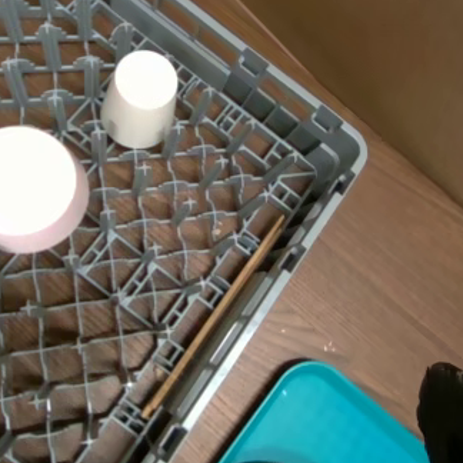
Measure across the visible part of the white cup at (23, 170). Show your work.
Physical size ≈ 11.1 cm
Edge pixels: (23, 126), (23, 252)
Size in pixels = 252 − 126 = 126 px
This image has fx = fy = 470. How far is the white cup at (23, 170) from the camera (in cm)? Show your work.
Distance from the camera = focal length × physical size ÷ size in pixels = 470 × 11.1 ÷ 126 = 41.4 cm
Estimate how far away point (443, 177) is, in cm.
58.5
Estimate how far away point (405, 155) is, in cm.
60.0
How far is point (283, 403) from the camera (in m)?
0.496
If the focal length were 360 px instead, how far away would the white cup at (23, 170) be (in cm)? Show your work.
Distance from the camera = focal length × physical size ÷ size in pixels = 360 × 11.1 ÷ 126 = 31.7 cm
